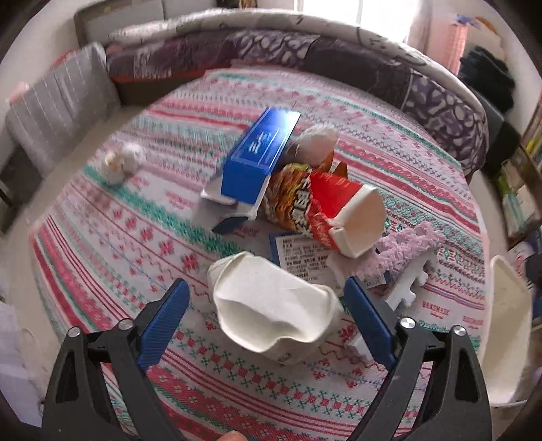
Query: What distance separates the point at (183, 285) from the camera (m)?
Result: Approximately 0.102m
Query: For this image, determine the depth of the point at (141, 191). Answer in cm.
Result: Approximately 20.9cm
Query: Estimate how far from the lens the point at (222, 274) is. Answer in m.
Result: Approximately 0.084m
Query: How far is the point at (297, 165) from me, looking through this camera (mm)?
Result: Approximately 155mm
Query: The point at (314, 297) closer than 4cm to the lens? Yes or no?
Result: No
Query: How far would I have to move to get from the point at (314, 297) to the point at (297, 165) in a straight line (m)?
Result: Approximately 0.107m
